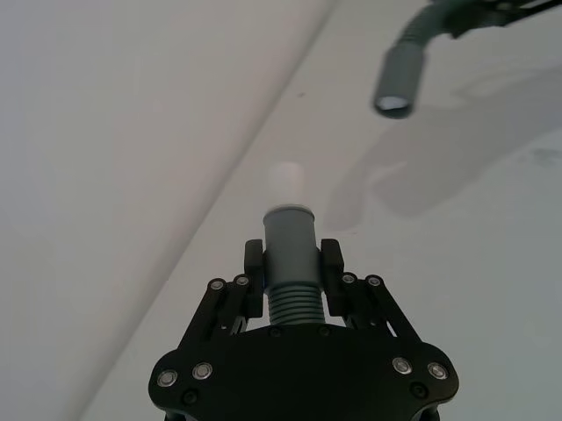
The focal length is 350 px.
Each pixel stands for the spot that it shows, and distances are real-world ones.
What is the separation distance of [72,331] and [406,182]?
0.331 m

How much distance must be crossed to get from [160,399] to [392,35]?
0.621 metres

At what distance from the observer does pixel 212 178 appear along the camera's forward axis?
0.442 m

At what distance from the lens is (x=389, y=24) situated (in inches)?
23.52

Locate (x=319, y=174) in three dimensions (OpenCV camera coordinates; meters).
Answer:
(0.041, -0.040, 0.367)

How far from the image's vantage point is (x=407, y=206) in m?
0.304

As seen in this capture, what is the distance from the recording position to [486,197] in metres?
0.287

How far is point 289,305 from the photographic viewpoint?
0.143m

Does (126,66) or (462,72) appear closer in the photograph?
(126,66)

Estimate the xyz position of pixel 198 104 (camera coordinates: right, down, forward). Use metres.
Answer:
(-0.099, -0.130, 0.417)

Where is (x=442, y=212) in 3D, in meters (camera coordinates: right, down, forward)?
(0.136, 0.001, 0.289)

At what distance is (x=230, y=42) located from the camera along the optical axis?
449 mm

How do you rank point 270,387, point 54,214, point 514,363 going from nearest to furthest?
point 270,387 < point 514,363 < point 54,214

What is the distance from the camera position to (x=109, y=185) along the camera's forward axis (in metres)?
0.320

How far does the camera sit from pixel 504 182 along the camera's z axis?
29.3cm

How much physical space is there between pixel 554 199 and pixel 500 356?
14.3cm

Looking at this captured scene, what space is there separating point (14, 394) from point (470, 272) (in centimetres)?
36.0

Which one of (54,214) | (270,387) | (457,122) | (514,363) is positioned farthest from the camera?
(457,122)

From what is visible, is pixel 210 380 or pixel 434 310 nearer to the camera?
pixel 210 380

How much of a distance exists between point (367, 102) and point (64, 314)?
0.402 m

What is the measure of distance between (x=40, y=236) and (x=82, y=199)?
4.5cm

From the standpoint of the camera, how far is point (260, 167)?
1.332ft

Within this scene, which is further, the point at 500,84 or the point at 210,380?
the point at 500,84
